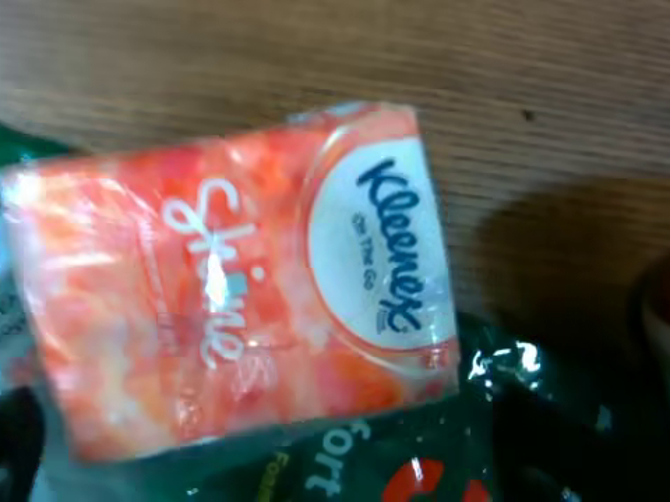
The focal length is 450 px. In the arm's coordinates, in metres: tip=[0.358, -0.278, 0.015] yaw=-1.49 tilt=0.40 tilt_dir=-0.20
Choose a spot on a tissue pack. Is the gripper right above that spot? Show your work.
Tissue pack: pixel (228, 279)
Spot straight below the gripper: (266, 412)
Error right in the picture ≈ -0.009 m
Error up in the picture ≈ 0.030 m
Picture right, in the arm's axes = (cos(yaw), sin(yaw)) = (cos(-1.49), sin(-1.49)) = (0.081, -0.997)
Picture up, in the arm's axes = (-sin(yaw), cos(yaw)) = (0.997, 0.081)
Move = error right × picture right + error up × picture up = -0.009 × (0.081, -0.997) + 0.030 × (0.997, 0.081) = (0.029, 0.011) m
Goal = tip + move = (0.358, -0.278) + (0.029, 0.011) = (0.387, -0.267) m
Distance to move = √(0.029² + 0.011²) = 0.031 m
Lined up (within 0.02 m)? 0.031 ≥ 0.02, so no
